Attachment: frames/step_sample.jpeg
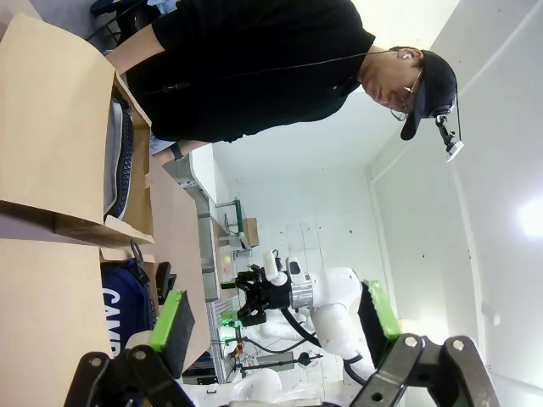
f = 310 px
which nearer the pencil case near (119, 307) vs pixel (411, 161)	The pencil case near (119, 307)
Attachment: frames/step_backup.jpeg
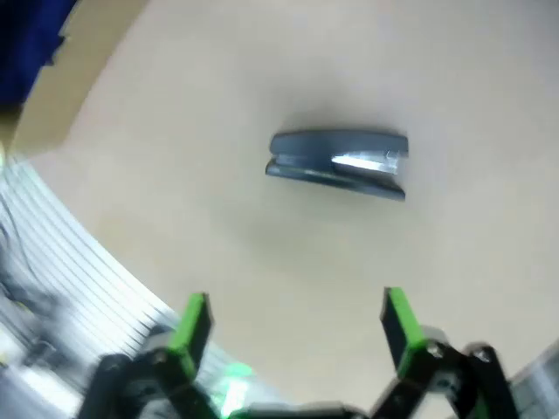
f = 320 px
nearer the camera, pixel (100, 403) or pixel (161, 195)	Pixel (100, 403)
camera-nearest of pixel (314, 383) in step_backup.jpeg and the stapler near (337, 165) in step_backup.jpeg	The stapler near (337, 165) in step_backup.jpeg
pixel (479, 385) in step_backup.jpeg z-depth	0.07 m
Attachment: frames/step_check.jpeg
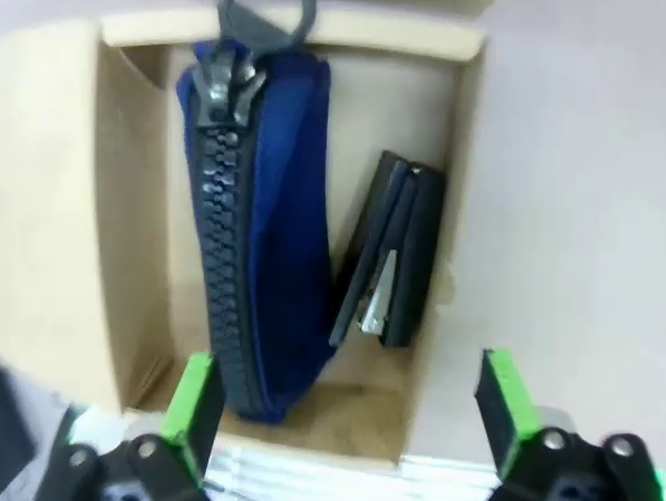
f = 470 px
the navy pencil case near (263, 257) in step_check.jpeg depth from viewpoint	0.22 m
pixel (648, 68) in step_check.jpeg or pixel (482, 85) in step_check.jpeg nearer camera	Pixel (482, 85) in step_check.jpeg
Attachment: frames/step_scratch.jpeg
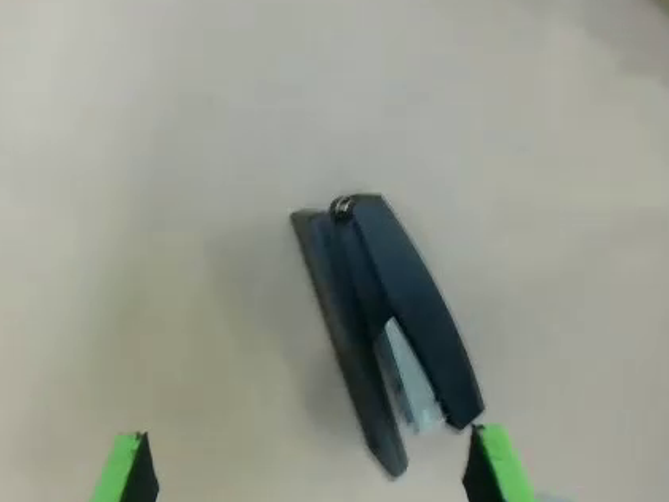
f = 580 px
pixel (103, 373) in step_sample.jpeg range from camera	0.08 m
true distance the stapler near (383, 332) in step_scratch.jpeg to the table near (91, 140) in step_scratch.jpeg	0.14 m
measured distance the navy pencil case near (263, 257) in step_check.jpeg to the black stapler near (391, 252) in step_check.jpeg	0.09 m
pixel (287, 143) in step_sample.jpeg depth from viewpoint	3.36 m
